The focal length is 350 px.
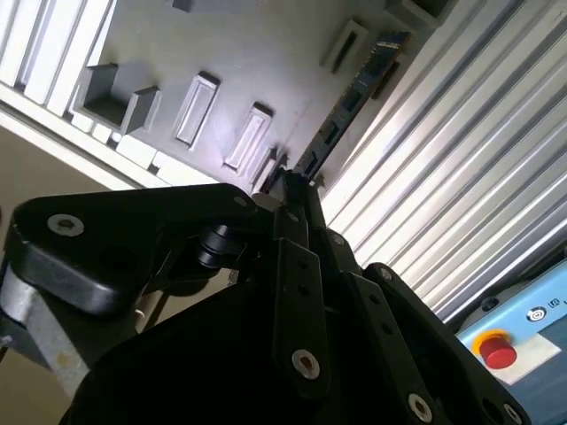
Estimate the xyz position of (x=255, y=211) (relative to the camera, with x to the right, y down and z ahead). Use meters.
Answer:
(-0.008, 0.000, 0.109)

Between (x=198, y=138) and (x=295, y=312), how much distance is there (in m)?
0.24

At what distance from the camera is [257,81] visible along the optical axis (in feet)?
0.88

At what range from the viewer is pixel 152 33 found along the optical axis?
25.6 cm

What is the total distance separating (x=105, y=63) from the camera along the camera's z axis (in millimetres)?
265

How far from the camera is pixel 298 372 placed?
60mm

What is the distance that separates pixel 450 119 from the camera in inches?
11.28

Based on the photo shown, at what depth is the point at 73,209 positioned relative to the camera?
0.247 ft

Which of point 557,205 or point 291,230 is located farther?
point 557,205

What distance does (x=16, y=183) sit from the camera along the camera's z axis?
321mm

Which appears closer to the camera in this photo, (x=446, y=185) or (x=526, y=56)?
(x=526, y=56)

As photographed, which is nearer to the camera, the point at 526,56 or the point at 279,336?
the point at 279,336

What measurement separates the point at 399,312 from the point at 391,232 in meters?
0.24

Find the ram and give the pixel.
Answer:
[353, 93]

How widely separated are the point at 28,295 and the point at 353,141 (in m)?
0.26

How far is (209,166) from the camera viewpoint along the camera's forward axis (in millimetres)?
300

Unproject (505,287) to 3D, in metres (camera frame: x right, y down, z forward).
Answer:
(0.230, 0.078, 0.359)

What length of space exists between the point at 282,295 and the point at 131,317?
3.2 centimetres
